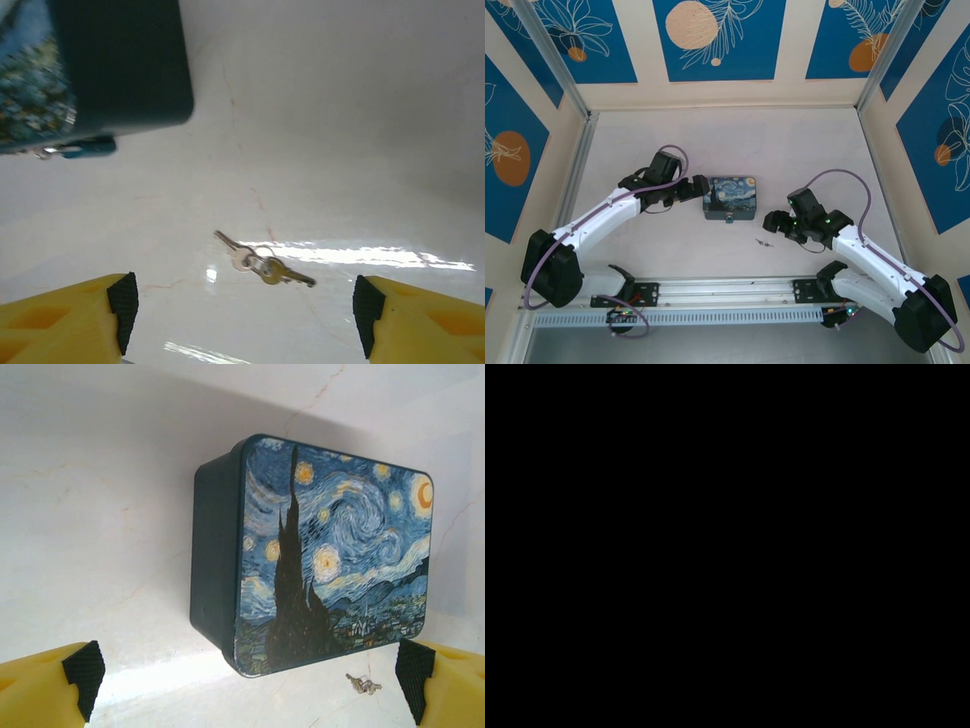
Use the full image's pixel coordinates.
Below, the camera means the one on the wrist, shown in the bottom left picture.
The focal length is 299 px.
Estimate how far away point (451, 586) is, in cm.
39.7
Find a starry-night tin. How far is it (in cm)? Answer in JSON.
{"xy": [318, 554], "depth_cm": 17.3}
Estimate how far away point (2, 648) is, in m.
0.163
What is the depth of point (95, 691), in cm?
9.1
